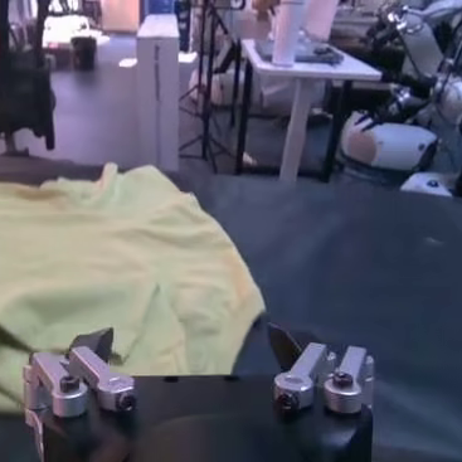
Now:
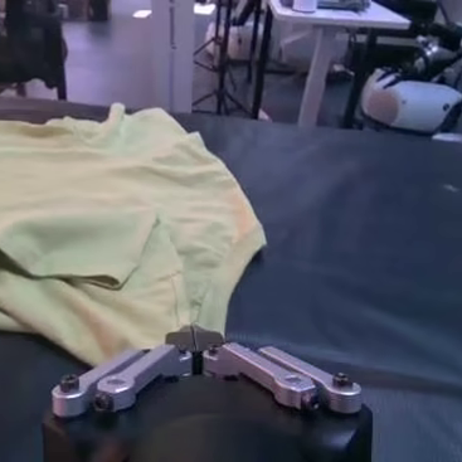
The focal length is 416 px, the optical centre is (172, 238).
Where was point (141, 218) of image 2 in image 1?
[141, 287]
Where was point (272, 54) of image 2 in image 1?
[254, 99]
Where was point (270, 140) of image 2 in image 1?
[257, 196]
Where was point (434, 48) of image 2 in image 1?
[406, 95]
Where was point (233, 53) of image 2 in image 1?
[216, 99]
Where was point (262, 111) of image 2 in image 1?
[246, 154]
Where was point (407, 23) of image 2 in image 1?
[379, 75]
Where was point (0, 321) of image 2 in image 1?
[2, 404]
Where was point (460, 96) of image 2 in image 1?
[433, 136]
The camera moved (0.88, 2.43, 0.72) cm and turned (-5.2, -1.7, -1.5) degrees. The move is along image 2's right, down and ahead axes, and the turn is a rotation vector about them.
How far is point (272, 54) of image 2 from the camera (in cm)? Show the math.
In image 1: (254, 99)
Lens distortion: small
Corrected for the turn = (254, 99) rotated by (5.2, 1.7, 1.5) degrees = (274, 57)
Disparity in y = 57 − 54 = 3 px, too small to triangulate
Depth ≈ 332.7 cm
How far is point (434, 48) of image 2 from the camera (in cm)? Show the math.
In image 1: (406, 95)
Lens distortion: small
Corrected for the turn = (406, 95) rotated by (5.2, 1.7, 1.5) degrees = (436, 55)
Disparity in y = 55 − 48 = 7 px, too small to triangulate
Depth ≈ 169.1 cm
